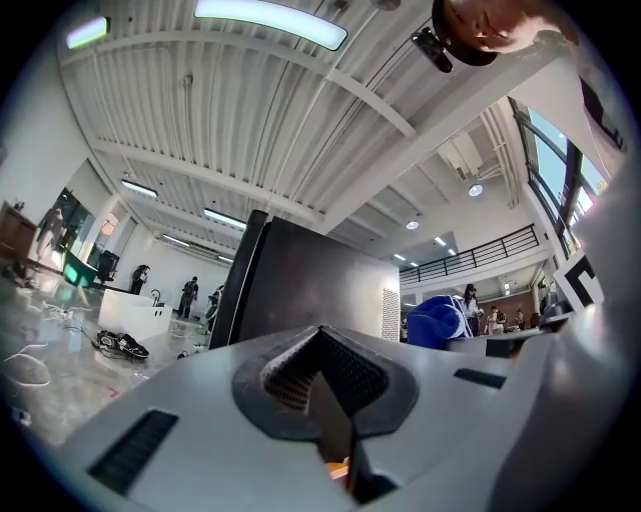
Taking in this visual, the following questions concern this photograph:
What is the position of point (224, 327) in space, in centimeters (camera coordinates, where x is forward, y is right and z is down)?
(18.0, -13.3, 10.4)

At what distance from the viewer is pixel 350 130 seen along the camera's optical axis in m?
1.427

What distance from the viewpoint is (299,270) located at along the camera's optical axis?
0.869 ft

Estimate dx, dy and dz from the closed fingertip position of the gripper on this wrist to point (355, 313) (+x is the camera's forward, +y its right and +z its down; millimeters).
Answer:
(177, 63, 67)

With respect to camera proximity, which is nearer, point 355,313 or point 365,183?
point 355,313

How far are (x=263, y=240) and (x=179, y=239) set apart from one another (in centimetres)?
599.6

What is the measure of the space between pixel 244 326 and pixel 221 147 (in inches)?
103.13

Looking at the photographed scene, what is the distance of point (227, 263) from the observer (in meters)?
4.689

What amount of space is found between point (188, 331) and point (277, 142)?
481.9cm

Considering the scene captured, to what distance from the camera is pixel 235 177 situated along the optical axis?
2237 mm

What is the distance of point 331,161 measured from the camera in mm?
1853

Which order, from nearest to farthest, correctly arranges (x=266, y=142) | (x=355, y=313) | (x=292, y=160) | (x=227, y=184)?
(x=355, y=313), (x=266, y=142), (x=292, y=160), (x=227, y=184)

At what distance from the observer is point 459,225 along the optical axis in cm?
360.6

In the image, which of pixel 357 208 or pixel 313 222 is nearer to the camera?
pixel 357 208

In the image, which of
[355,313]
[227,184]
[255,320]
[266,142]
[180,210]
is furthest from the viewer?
[180,210]

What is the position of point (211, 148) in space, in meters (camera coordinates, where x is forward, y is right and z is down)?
(1.705, -1.614, -1.579)

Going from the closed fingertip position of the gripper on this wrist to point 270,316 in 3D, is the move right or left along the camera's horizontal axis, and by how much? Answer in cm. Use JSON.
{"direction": "left", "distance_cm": 8.2}

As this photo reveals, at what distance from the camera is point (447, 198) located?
10.456 ft

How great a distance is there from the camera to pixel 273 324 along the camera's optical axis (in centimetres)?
21.2

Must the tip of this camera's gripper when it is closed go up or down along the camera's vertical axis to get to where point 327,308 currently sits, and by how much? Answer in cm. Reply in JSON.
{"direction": "down", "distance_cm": 4.6}

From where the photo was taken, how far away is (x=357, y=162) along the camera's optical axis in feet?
5.912

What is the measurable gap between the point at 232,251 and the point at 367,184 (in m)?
4.682

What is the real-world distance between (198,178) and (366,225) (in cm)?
442.9

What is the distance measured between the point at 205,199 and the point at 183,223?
6.162 feet

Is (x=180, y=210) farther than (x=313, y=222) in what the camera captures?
Yes

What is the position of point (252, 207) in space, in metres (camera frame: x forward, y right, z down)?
(2.967, -1.408, -0.974)

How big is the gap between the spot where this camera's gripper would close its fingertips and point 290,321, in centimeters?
13.9
